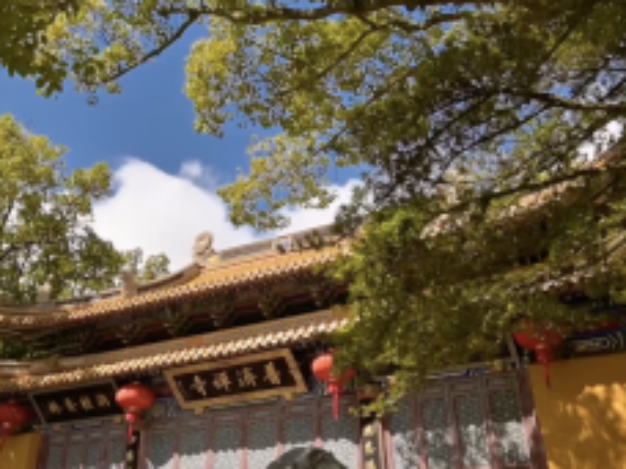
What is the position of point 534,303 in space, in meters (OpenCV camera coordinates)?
(2.00, 0.62, 7.31)

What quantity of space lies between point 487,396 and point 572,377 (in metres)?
1.08

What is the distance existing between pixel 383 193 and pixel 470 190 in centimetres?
89

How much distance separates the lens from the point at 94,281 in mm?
17081

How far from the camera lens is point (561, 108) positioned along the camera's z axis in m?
6.53

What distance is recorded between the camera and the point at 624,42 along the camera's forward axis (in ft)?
21.0

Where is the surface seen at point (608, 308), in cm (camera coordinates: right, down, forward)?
(338, 85, 928)

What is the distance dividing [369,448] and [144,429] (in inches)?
143

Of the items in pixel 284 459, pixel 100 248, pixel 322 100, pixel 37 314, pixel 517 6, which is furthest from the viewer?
pixel 100 248

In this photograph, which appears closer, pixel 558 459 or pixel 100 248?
pixel 558 459

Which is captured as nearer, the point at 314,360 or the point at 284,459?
the point at 284,459

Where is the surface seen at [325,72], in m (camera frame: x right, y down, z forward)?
(0.10, -1.65, 7.79)

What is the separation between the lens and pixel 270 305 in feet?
36.4

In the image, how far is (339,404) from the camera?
10.5 m

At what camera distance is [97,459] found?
1186 centimetres

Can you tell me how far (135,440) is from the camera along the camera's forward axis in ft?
38.3

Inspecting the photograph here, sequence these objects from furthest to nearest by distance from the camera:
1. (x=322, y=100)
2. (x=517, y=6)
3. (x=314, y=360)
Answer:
1. (x=314, y=360)
2. (x=322, y=100)
3. (x=517, y=6)

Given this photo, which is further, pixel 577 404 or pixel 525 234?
pixel 577 404

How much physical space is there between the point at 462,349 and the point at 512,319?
0.56m

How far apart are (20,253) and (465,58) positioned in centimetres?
1284

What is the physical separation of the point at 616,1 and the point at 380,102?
77.7 inches

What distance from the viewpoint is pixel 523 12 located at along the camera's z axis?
6181mm

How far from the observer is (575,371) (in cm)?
928
